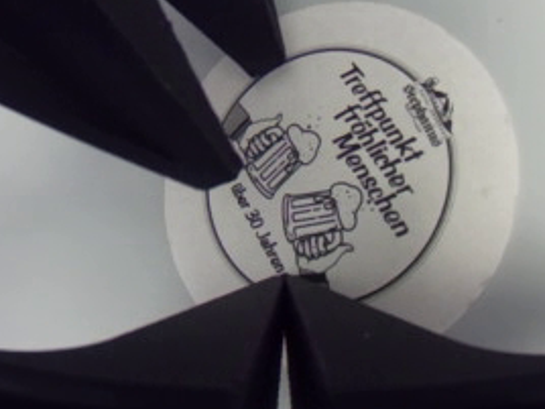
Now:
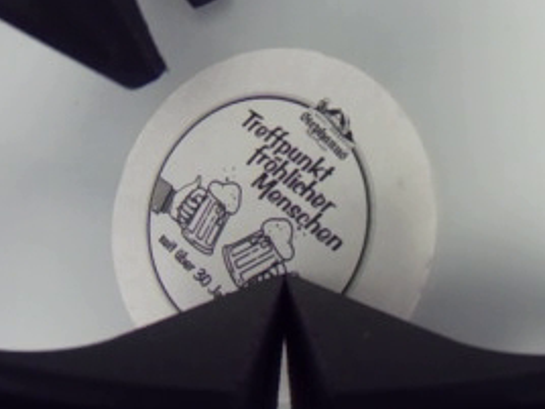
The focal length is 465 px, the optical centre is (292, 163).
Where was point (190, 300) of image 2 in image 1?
hidden
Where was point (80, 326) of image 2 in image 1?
hidden
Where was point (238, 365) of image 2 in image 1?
on the gripper
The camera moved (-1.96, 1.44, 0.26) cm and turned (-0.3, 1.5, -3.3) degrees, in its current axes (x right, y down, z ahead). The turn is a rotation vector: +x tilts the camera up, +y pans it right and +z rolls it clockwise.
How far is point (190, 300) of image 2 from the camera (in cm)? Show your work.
Match in image 1: hidden, so can't triangulate
Depth ≈ 12.7 cm
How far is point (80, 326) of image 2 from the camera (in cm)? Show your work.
Match in image 1: hidden, so can't triangulate
Depth ≈ 14.3 cm
